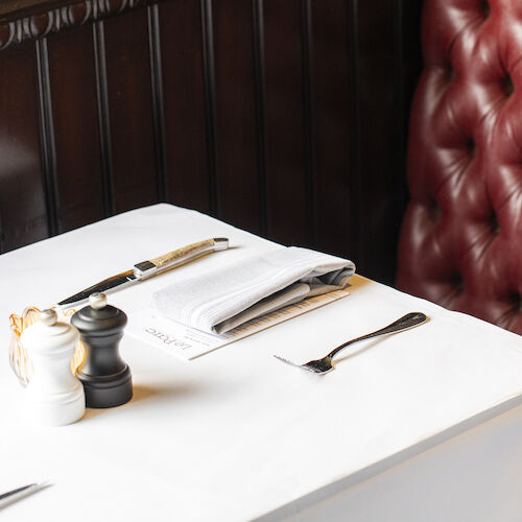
- Range to the white salt shaker at pixel (52, 372), in m?
- ~0.95 m
- What's the depth to the knife at pixel (150, 268), in m?
- ~1.24 m
- depth of the black pepper mill at pixel (102, 354)
[m]
- ~0.98 m
- At what distance from the camera does the folded white napkin at pixel (252, 288) appear, in m?
- ~1.14 m
